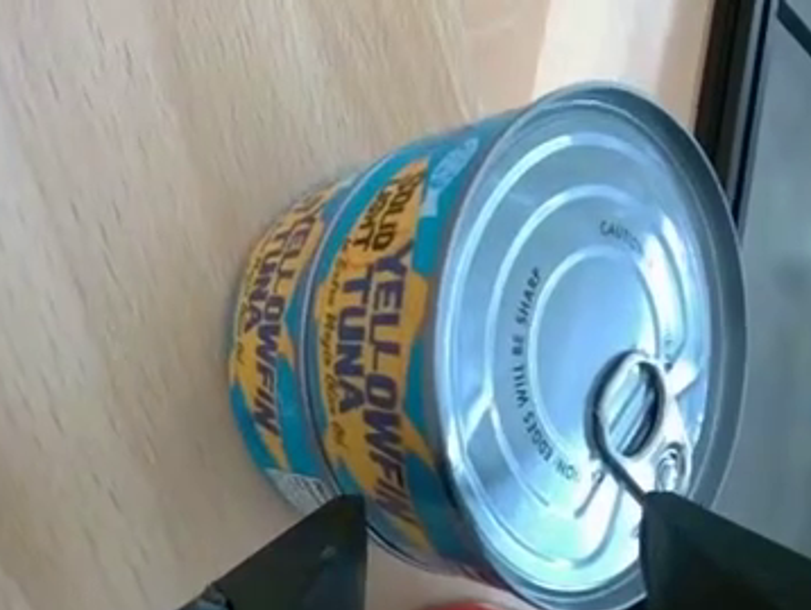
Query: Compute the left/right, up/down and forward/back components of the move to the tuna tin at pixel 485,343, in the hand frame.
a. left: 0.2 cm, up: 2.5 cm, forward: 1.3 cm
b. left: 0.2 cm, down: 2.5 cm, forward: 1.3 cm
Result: a
